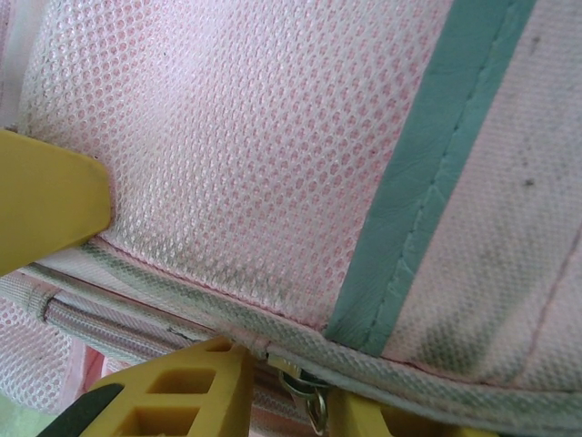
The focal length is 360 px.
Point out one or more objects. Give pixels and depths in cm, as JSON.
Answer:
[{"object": "teal strip", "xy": [426, 209], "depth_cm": 6.1}]

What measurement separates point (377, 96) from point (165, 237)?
0.162 feet

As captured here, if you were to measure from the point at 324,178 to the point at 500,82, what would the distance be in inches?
1.29

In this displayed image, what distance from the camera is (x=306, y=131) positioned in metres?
0.066

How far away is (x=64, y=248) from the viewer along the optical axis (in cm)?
7.2

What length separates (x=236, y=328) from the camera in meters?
0.070

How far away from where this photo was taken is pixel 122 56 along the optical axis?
0.248 feet

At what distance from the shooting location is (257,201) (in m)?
0.069

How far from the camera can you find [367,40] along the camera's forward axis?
0.206ft

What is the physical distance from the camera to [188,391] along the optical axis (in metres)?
0.073

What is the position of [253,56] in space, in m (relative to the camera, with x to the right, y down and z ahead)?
(-0.007, -0.030, 0.067)

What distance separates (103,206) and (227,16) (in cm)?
4.7

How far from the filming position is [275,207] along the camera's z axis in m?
0.068

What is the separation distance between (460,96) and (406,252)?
2.8cm

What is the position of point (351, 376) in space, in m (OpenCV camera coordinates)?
(0.011, 0.029, 0.065)
